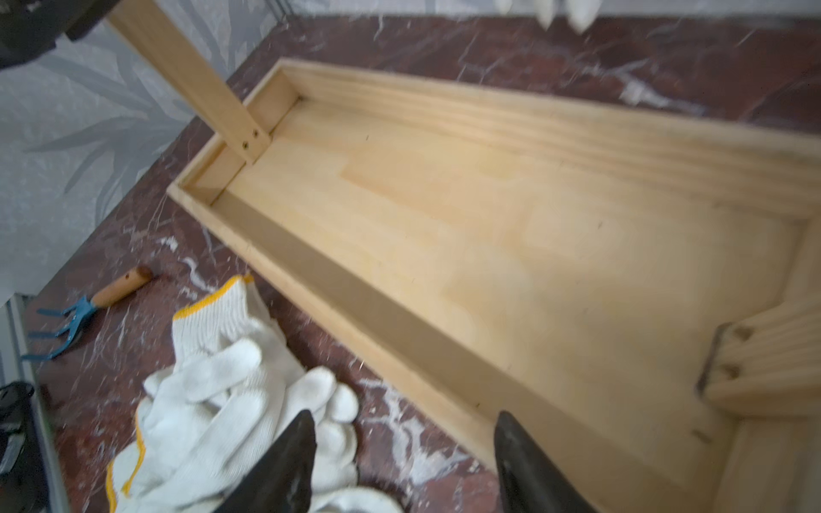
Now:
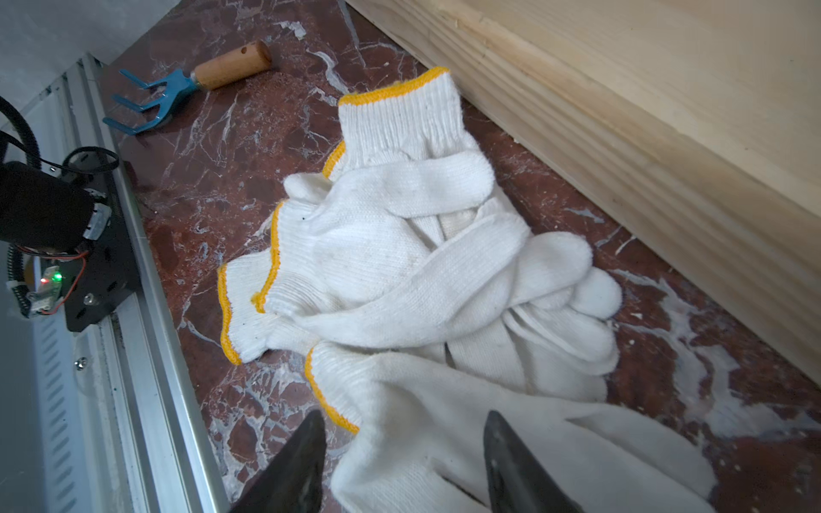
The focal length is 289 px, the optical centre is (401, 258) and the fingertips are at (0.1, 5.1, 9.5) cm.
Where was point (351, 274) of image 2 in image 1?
[171, 452]
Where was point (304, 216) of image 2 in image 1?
[143, 416]
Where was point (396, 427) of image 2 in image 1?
out of view
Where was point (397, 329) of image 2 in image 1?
[195, 486]
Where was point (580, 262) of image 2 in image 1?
[327, 388]
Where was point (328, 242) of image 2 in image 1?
[155, 433]
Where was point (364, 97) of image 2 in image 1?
[189, 310]
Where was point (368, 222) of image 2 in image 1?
[173, 414]
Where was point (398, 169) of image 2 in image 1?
[196, 367]
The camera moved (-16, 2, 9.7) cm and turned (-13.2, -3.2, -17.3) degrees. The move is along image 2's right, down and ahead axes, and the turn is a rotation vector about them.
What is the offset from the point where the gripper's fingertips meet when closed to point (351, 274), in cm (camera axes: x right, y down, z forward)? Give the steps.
Same point in image 1: (171, 452)
Lens distortion: small
Corrected for the turn = (171, 452) rotated by (13.2, 3.2, 17.3) degrees = (183, 300)
Disparity in x = 183 - 351 = -168 px
Pixels from centre = 183 - 401 = -218 px
Depth = (focal length * move right - pixels from centre * move ahead) / disparity = (289 * (-16) - (-218) * 9.7) / (-168) = (-4624 - (-2114.6)) / (-168) = -2509.4 / (-168) = 14.9 cm
Right of the camera = (x - centre x) * depth / focal length = (351 - 401) * 14.9 / 289 = -2.6 cm
Down from the camera = (y - centre y) * depth / focal length = (274 - 258) * 14.9 / 289 = 0.8 cm
Offset = (right, down, depth) - fingertips = (-2.6, 0.8, 14.9) - (0.1, 5.1, 9.5) = (-2.7, -4.3, 5.4) cm
Would the fingertips close on that exact spot? no
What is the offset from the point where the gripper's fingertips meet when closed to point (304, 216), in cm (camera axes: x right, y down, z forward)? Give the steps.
Same point in image 1: (143, 416)
Lens distortion: small
Corrected for the turn = (143, 416) rotated by (13.2, 3.2, 17.3) degrees = (163, 264)
Disparity in x = 163 - 304 = -141 px
Pixels from centre = 163 - 401 = -238 px
Depth = (focal length * move right - pixels from centre * move ahead) / disparity = (289 * (-16) - (-238) * 9.7) / (-141) = (-4624 - (-2308.6)) / (-141) = -2315.4 / (-141) = 16.4 cm
Right of the camera ~ -5.5 cm
Down from the camera ~ -2.2 cm
Offset = (right, down, depth) - fingertips = (-5.5, -2.2, 16.4) - (0.1, 5.1, 9.5) = (-5.6, -7.3, 6.9) cm
Would the fingertips close on that exact spot? no
